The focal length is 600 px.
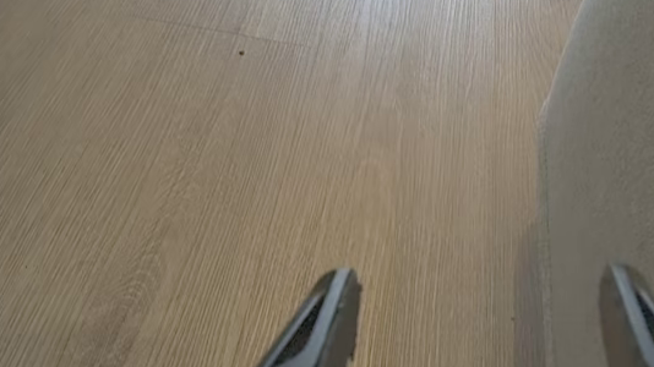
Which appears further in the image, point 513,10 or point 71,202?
point 513,10

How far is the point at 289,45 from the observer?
0.619m

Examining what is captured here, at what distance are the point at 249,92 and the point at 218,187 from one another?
11.0 centimetres

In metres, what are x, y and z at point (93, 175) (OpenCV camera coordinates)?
(-0.175, -0.006, 0.520)

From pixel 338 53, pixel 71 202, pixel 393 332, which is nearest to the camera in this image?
pixel 393 332

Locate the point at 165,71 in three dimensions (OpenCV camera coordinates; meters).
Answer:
(-0.140, -0.101, 0.593)

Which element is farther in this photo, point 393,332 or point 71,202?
point 71,202

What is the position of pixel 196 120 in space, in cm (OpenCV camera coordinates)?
(-10.7, -5.4, 55.7)

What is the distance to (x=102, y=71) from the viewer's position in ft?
1.940

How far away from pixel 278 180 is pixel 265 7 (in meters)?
0.226

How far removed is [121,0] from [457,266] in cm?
42.8

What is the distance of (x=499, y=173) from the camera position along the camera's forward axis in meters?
0.521

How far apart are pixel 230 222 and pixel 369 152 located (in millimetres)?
129

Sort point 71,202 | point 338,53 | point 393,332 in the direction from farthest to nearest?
point 338,53
point 71,202
point 393,332

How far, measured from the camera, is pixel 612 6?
272 mm

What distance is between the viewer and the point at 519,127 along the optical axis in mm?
556

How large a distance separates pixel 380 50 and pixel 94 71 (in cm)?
25.6

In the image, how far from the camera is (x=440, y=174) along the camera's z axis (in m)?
0.521

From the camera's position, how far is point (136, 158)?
0.531 metres

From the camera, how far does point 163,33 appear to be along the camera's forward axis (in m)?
0.625

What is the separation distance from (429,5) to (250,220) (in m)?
0.331

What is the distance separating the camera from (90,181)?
51.7 cm
